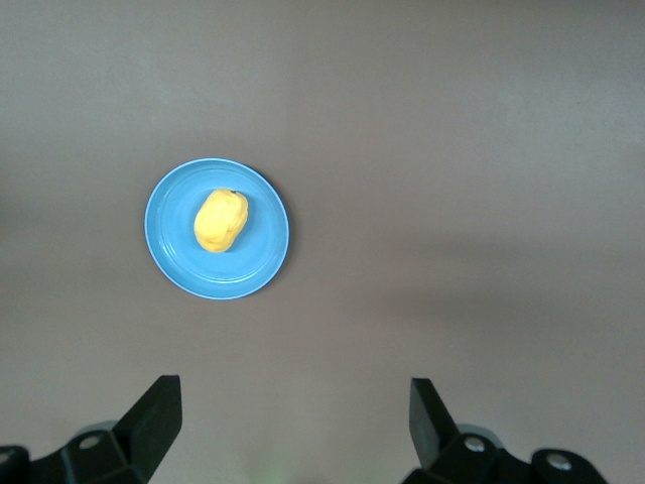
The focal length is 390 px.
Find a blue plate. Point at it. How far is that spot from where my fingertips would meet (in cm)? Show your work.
Where the fingertips would meet: pixel (299, 385), depth: about 16.4 cm
Blue plate: pixel (229, 274), depth: about 56.9 cm
Ahead = object depth - fingertip depth = 56.9 - 16.4 = 40.5 cm
Right of the fingertips: about -12.9 cm
Down from the fingertips: about -1.4 cm
Distance = sqrt(ahead^2 + right^2 + down^2) = sqrt(40.5^2 + (-12.9)^2 + (-1.4)^2) = 42.5 cm
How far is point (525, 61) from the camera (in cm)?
50.8
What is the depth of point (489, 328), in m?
0.593
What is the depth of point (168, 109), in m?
0.524
